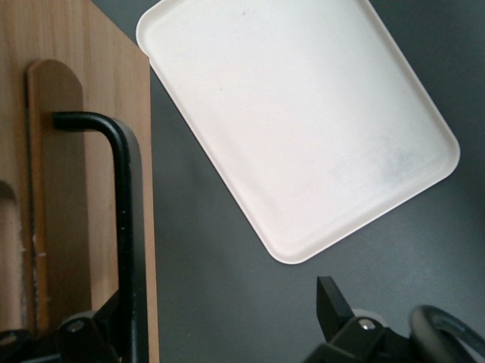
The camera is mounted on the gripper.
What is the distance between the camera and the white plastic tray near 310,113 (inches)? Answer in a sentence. The picture puts the white plastic tray near 310,113 at a depth of 14.6 inches.
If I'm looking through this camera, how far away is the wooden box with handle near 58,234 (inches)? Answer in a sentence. The wooden box with handle near 58,234 sits 4.9 inches from the camera.
